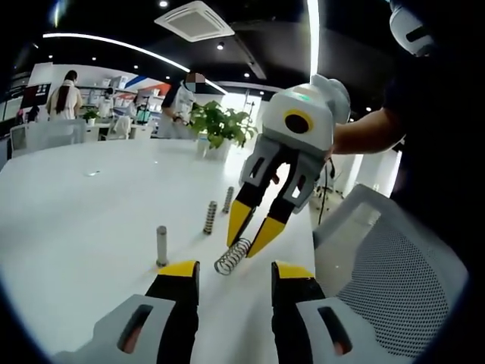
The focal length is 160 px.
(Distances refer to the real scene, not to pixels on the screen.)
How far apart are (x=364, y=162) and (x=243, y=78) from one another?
4525 mm

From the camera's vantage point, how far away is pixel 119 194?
0.284 metres

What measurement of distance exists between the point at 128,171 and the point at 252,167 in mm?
429

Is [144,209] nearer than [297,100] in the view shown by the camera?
No

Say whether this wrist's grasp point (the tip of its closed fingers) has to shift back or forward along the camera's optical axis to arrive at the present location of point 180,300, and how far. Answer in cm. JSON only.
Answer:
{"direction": "back", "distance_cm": 5.5}

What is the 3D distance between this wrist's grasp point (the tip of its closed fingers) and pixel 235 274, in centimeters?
9.3

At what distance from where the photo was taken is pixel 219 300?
14.7 centimetres

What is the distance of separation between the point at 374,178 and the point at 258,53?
455.6 cm

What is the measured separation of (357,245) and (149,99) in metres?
4.320

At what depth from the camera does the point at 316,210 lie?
113.50 inches

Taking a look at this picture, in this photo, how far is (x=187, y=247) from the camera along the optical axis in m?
0.215

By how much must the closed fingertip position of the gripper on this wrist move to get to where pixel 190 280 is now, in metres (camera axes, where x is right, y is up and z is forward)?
(-0.031, 0.005, -0.037)

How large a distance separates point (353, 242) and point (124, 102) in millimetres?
5437

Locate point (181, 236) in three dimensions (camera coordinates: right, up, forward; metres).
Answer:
(-0.089, -0.076, 0.232)

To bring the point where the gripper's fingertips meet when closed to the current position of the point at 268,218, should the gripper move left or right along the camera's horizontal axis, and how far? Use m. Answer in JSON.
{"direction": "right", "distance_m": 0.026}

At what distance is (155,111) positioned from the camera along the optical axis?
382.0cm

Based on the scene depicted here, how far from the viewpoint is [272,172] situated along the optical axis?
17.3 cm

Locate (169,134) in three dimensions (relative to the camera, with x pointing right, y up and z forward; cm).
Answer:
(-68.8, 54.1, 144.8)

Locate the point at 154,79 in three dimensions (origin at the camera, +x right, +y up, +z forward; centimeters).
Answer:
(-269.2, 349.4, 377.4)

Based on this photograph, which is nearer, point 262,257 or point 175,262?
point 175,262

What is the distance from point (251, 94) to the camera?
4622mm

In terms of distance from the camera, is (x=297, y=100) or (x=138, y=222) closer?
(x=297, y=100)

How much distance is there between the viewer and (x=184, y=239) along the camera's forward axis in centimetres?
23.0

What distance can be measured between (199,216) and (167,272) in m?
0.225

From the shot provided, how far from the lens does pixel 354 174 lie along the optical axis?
389.8 cm

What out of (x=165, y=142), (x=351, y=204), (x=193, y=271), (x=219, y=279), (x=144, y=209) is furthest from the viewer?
(x=165, y=142)

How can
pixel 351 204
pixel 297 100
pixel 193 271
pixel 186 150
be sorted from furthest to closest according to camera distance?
1. pixel 186 150
2. pixel 351 204
3. pixel 297 100
4. pixel 193 271
